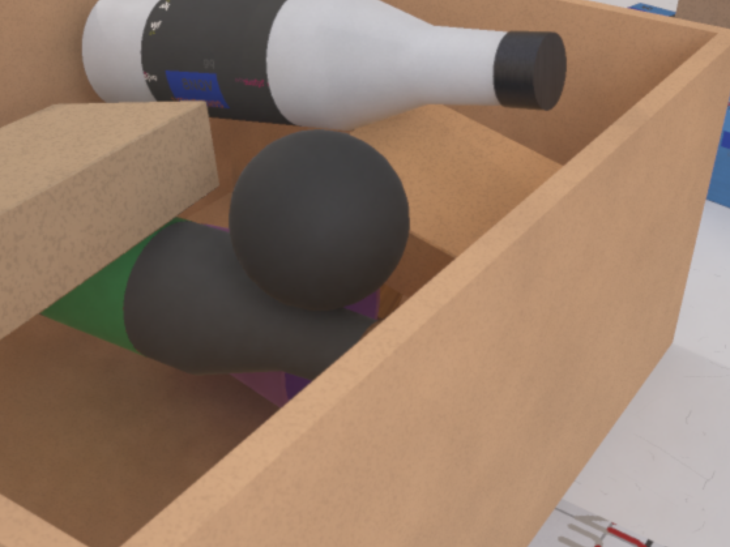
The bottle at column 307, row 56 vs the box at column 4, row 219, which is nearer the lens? the box
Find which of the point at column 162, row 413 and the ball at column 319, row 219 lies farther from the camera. the point at column 162, row 413
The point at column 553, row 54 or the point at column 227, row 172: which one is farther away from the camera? the point at column 227, row 172
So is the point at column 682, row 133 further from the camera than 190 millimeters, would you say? yes
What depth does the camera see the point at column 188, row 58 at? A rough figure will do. 473 millimeters
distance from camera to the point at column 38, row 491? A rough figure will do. 450 millimeters
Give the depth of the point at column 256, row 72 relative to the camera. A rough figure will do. 454 millimeters
